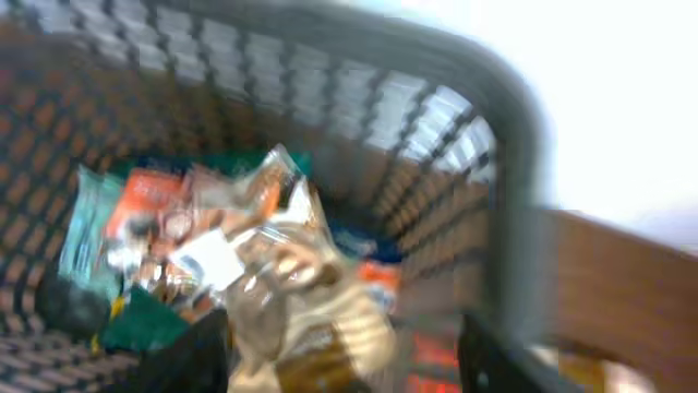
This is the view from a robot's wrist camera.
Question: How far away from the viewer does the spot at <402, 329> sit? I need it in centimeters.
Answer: 30.0

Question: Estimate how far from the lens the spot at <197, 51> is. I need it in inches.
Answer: 11.4

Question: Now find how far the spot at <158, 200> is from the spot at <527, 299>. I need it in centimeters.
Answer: 27.4

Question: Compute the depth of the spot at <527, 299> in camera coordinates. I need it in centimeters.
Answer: 16.4

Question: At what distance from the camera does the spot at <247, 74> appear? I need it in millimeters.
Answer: 297

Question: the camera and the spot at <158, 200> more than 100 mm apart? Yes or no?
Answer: yes

